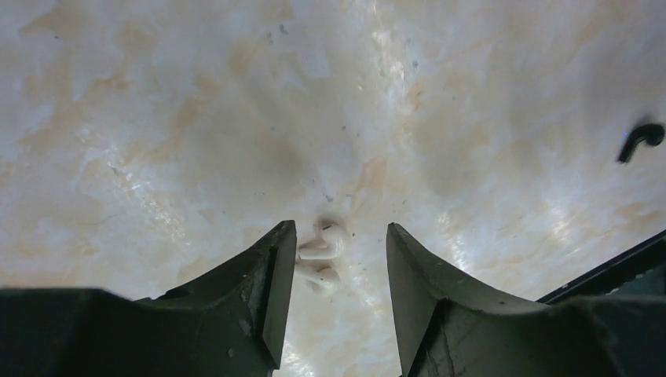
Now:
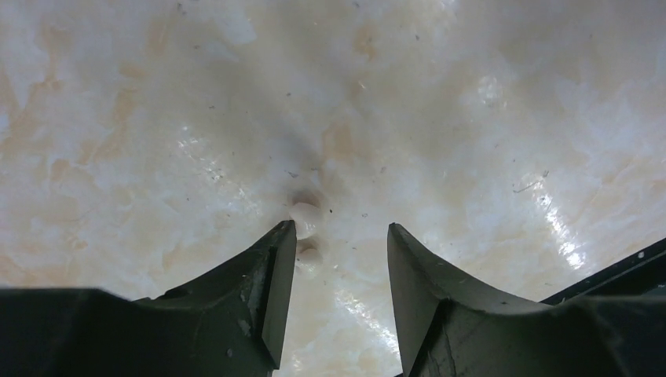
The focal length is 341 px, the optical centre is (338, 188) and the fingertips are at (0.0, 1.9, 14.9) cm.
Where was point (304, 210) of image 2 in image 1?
[334, 233]
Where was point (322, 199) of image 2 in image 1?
[349, 223]
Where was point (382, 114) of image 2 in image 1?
[414, 155]
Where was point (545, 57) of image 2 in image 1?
[535, 128]
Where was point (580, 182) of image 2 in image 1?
[541, 225]
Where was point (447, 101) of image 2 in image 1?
[464, 152]
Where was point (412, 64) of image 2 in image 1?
[446, 118]
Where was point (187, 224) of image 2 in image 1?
[215, 236]
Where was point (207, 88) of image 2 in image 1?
[273, 111]
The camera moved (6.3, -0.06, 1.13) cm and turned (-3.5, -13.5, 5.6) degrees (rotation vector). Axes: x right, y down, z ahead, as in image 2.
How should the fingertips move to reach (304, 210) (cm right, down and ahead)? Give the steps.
In image 1: (334, 233)
Lens distortion: small
Without the rotation = (334, 233) rotated by (3.5, 13.5, -5.6) degrees = (419, 209)
Shift in x = 419 - 304 = 115 px
Pixels from centre = 419 - 338 = 81 px
Depth = (focal length · move right - pixels from centre · move ahead) / shift = (341 · 6.3 - 81 · 1.13) / 115 = (2148.3 - 91.53) / 115 = 2056.77 / 115 = 17.9 cm
Right of the camera = (x - centre x) · depth / focal length = (304 - 338) · 17.9 / 341 = -1.8 cm
Down from the camera = (y - centre y) · depth / focal length = (210 - 188) · 17.9 / 341 = 1.2 cm
Offset = (right, down, depth) - fingertips = (-1.8, 1.2, 17.9) - (0.0, 1.9, 14.9) = (-1.8, -0.7, 3.0) cm
Is that point where the fingertips would close? no
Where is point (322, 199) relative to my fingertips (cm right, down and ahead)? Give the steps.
In image 1: (349, 223)
Lens distortion: small
Without the rotation = (349, 223) rotated by (3.5, 13.5, -5.6) degrees = (434, 198)
Shift in x = 434 - 322 = 112 px
Pixels from centre = 434 - 338 = 96 px
Depth = (focal length · move right - pixels from centre · move ahead) / shift = (341 · 6.3 - 96 · 1.13) / 112 = (2148.3 - 108.48) / 112 = 2039.82 / 112 = 18.2 cm
Right of the camera = (x - centre x) · depth / focal length = (322 - 338) · 18.2 / 341 = -0.9 cm
Down from the camera = (y - centre y) · depth / focal length = (199 - 188) · 18.2 / 341 = 0.6 cm
Offset = (right, down, depth) - fingertips = (-0.9, 0.6, 18.2) - (0.0, 1.9, 14.9) = (-0.9, -1.3, 3.3) cm
Is that point where the fingertips would close? no
